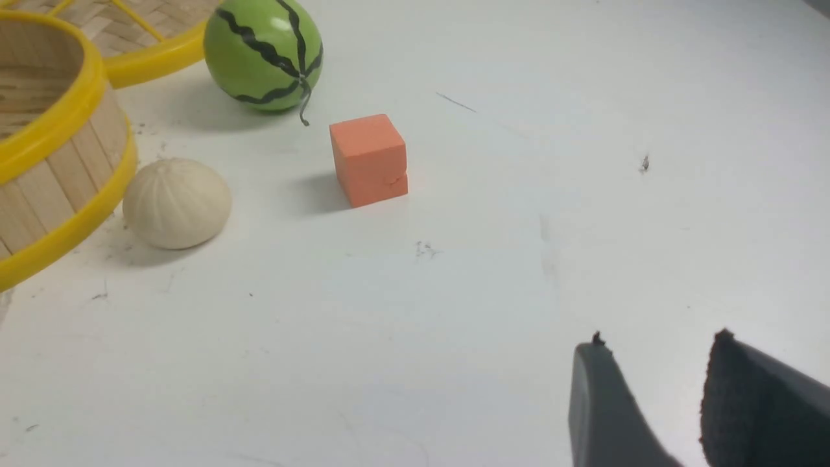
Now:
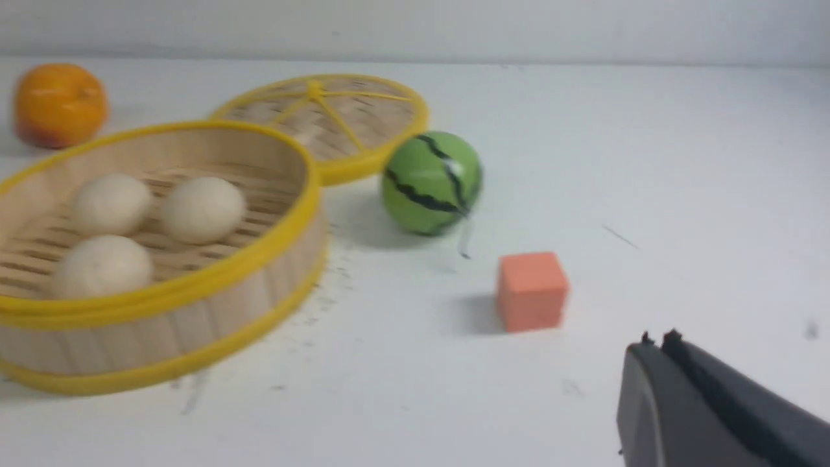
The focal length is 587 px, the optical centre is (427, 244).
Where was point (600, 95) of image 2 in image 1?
out of view
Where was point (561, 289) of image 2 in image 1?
[399, 147]
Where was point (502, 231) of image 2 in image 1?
[335, 109]
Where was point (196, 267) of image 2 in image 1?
out of view
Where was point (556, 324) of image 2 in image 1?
[404, 191]
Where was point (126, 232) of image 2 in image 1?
out of view
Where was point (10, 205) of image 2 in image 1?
out of view
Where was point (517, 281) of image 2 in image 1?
[349, 146]
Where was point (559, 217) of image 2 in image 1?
[393, 90]
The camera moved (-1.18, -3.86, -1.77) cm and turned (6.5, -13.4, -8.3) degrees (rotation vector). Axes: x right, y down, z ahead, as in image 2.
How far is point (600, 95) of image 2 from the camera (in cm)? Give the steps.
Match in image 1: out of view, so can't triangulate
Depth ~ 64.5 cm
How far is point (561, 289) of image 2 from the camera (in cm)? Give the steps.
Match in image 1: (399, 147)
Lens distortion: small
Corrected for the turn = (399, 147) rotated by (-6.5, 13.4, 8.3) degrees = (546, 220)
Disparity in y = 220 - 289 = -69 px
Pixels from centre = 220 - 244 = -24 px
Depth = (focal length * move down - pixels from centre * move ahead) / disparity = (587 * (-3.86) - (-24) * (-1.77)) / (-69) = (-2265.82 - 42.48) / (-69) = -2308.3 / (-69) = 33.5 cm
